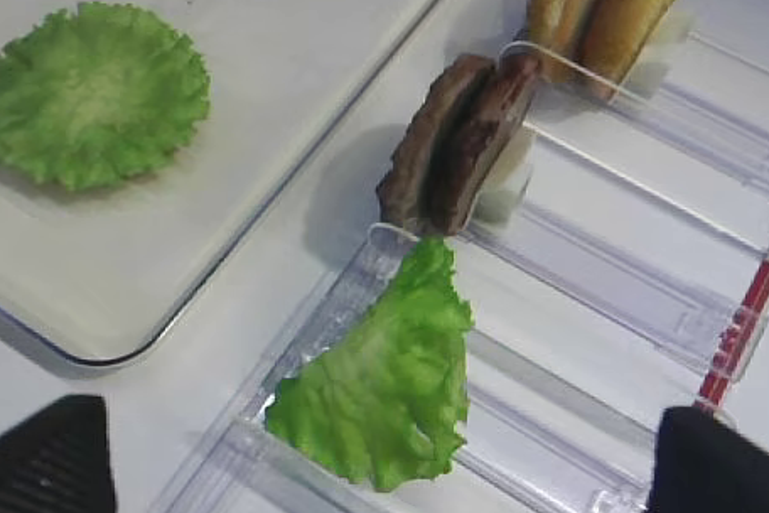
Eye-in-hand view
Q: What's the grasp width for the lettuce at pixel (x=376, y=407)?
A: About 0.065 meters
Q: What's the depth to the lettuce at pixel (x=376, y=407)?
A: About 0.324 meters
